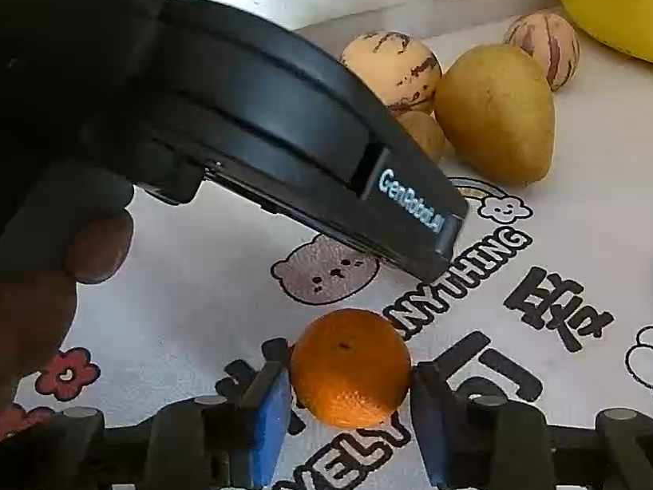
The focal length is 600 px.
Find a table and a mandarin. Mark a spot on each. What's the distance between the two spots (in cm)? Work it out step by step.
Table: at (647, 179), depth: about 27.3 cm
Mandarin: at (350, 365), depth: about 12.6 cm
Gap across the image: about 15.9 cm
Depth gap = 27.3 - 12.6 = 14.7 cm
Distance = sqrt(gap across the image^2 + depth gap^2) = sqrt(15.9^2 + 14.7^2) = 21.7 cm
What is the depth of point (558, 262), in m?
0.223
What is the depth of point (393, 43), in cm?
26.8
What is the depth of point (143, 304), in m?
0.195
